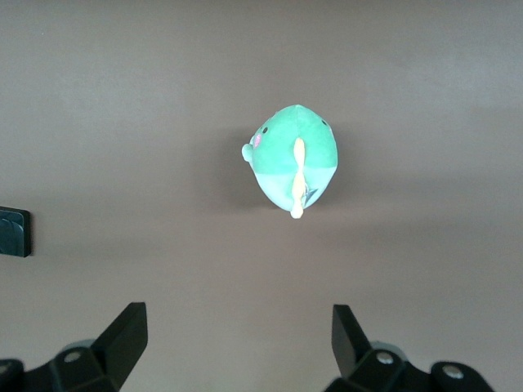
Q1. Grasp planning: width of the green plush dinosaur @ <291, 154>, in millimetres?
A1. 109mm

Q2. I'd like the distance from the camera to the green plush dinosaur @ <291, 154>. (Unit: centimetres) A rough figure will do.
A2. 35cm

